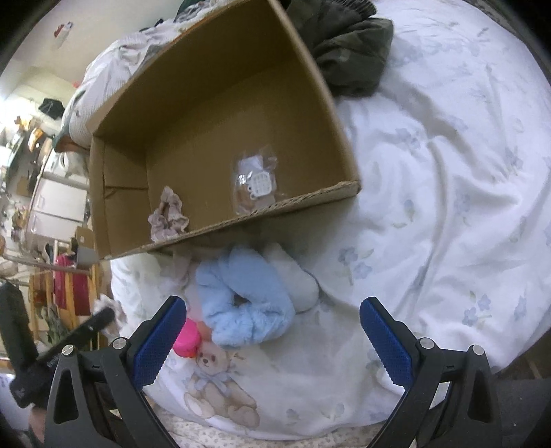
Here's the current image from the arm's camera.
| the spot at [184, 173] depth | 249 mm |
| pixel of the box | [310, 198] |
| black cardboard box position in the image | not in the image |
| z offset the beige scrunchie @ [168, 215] from the spot at [101, 327] | 81 mm |
